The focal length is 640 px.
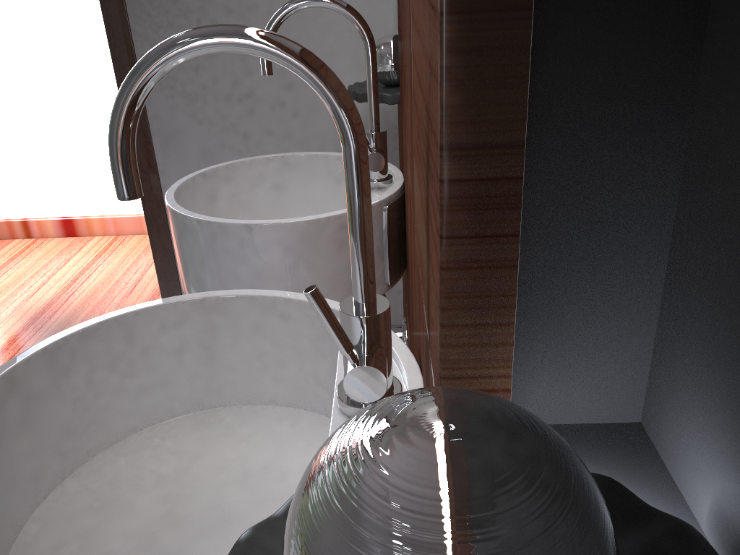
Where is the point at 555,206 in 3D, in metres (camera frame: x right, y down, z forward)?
(0.09, -0.04, 0.32)

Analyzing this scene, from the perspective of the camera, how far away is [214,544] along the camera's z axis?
605 mm

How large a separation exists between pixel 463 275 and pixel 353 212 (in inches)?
6.5

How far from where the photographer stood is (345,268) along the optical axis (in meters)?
1.01

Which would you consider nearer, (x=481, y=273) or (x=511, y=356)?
(x=481, y=273)

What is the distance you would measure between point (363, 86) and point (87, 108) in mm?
2263

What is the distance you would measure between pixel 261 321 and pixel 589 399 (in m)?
0.46

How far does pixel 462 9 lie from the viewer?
27 cm

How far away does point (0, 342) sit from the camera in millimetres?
2410

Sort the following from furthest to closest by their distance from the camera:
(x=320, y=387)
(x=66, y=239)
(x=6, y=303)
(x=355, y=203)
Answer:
1. (x=66, y=239)
2. (x=6, y=303)
3. (x=320, y=387)
4. (x=355, y=203)

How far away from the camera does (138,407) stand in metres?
0.75

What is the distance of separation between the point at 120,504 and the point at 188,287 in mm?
474

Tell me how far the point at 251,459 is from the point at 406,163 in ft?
1.47

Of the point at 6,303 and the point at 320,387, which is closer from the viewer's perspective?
the point at 320,387

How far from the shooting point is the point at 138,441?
75 centimetres

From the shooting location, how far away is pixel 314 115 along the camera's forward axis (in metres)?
1.54

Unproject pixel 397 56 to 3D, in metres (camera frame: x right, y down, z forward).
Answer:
(0.06, -0.44, 1.28)

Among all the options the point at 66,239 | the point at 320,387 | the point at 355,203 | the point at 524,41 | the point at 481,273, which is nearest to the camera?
the point at 524,41

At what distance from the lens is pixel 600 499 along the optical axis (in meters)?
0.19

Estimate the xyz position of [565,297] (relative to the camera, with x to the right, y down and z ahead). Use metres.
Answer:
(0.10, 0.01, 0.34)

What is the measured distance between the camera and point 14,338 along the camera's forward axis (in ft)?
7.98

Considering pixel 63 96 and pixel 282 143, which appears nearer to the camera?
pixel 282 143

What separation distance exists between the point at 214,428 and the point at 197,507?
13 centimetres
